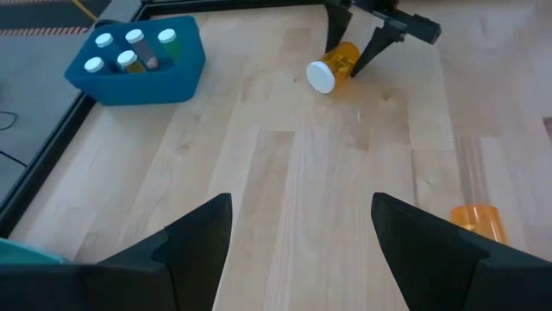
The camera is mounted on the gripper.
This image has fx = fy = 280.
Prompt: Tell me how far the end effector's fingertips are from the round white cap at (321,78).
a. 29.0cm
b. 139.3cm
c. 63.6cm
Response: a

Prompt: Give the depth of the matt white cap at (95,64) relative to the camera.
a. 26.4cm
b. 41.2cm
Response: b

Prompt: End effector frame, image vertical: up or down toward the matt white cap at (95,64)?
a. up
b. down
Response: a

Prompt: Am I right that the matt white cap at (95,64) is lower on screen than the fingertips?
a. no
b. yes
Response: a

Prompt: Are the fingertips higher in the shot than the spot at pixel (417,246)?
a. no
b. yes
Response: b

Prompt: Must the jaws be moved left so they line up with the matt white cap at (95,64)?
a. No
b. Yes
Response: b

